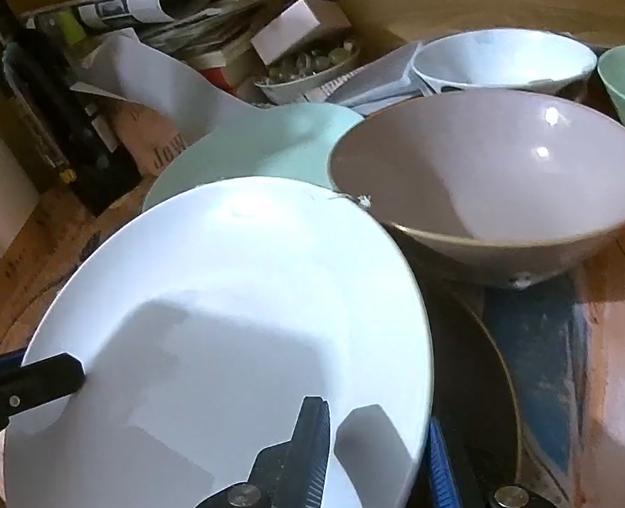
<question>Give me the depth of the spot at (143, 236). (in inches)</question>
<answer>Roughly 8.3 inches.</answer>
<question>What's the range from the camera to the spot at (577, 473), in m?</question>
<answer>Roughly 0.119 metres.</answer>
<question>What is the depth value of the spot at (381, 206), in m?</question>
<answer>Roughly 0.218 metres.</answer>
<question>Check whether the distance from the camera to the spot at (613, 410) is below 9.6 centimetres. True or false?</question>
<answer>False.</answer>
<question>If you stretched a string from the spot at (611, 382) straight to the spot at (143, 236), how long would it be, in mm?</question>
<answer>Roughly 223 millimetres.</answer>
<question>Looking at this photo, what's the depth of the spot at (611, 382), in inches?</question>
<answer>Roughly 5.5 inches.</answer>
